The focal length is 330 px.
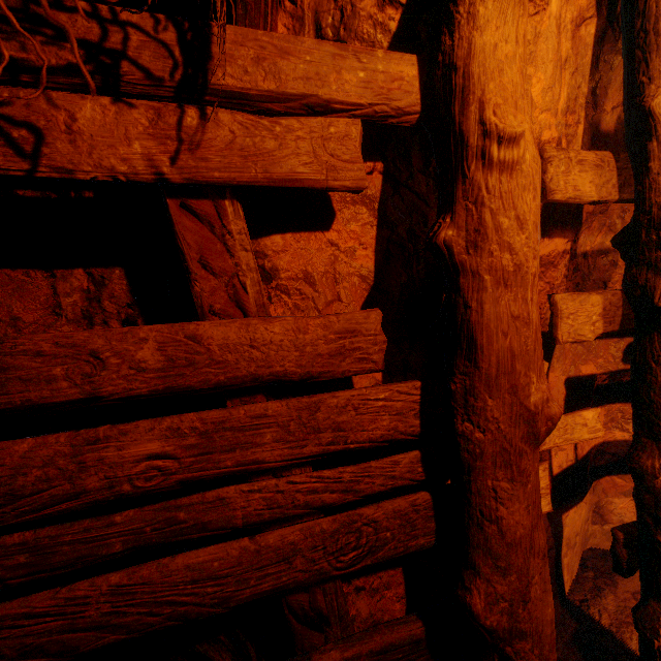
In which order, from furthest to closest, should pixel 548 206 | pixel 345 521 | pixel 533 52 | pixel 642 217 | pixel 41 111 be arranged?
pixel 548 206 > pixel 642 217 > pixel 533 52 > pixel 345 521 > pixel 41 111

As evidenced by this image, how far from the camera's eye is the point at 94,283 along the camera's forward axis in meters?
1.41

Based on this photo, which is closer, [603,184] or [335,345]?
[335,345]

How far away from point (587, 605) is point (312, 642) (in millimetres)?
2241

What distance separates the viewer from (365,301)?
1.55m

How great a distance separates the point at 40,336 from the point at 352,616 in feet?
5.33

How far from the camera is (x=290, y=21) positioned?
1.44m

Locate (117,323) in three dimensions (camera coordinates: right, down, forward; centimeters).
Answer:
(-93, -3, 144)

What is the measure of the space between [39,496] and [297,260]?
1176 millimetres

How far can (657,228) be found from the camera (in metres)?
1.54

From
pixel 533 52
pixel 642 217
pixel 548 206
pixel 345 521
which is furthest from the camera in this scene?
pixel 548 206

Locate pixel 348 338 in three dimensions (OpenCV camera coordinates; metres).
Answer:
(0.07, 0.03, 1.25)

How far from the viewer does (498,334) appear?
1133 mm

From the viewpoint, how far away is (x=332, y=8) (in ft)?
4.61

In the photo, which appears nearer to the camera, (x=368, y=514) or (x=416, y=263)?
(x=368, y=514)

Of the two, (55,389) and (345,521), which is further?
(345,521)

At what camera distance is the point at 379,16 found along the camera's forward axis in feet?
4.46

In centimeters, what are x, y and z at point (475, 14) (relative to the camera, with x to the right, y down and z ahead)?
(49, -107, 112)

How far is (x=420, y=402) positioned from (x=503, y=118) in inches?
40.9

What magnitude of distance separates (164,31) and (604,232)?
264cm

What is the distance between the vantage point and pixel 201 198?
3.84ft

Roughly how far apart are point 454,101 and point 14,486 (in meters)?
1.88

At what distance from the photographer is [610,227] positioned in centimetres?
221
